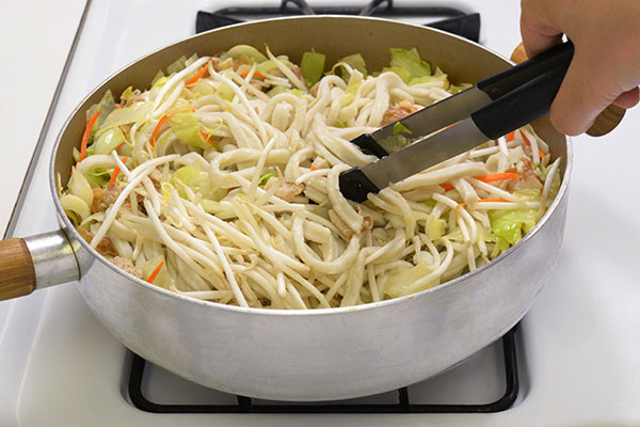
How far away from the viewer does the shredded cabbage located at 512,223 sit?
Seen from the camera, the shredded cabbage located at 512,223 lies at a depth of 0.664 m.
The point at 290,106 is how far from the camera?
The estimated depth of the point at 290,106 from the camera is 0.730 m.
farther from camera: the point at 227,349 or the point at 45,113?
Comparing the point at 227,349 with the point at 45,113, the object at greater depth is the point at 45,113.
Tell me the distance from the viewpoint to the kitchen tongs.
In this image, the depth of the kitchen tongs is roughly 0.626 m.
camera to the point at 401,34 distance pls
Along the camera's viewing axis, the point at 401,34 is 0.774 m out.
